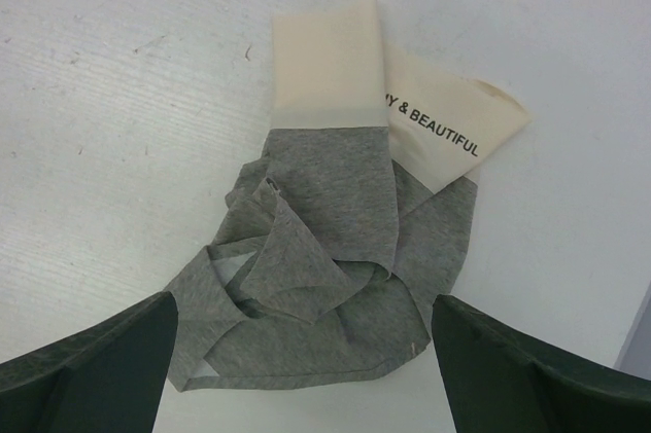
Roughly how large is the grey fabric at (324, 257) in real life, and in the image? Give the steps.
Real size ≈ 17.1 cm
Edges: (193, 259), (463, 256)
Size in pixels = √((463 − 193)² + (259 − 256)²) = 270 px
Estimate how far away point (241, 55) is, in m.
0.271
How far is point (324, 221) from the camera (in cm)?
26.6
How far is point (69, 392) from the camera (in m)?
0.081
